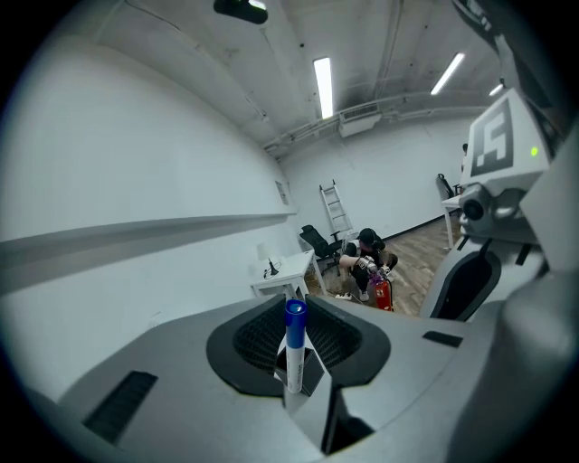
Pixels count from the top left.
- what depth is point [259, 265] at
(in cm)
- Roughly 151.7 cm.
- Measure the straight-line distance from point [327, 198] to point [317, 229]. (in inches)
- They're about 31.7 in apart.
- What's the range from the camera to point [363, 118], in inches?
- It's 88.0 in away.
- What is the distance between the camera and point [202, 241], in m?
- It's roughly 0.930 m from the lens.
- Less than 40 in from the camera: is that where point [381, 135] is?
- no
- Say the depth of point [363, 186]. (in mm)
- It's about 2993 mm away.
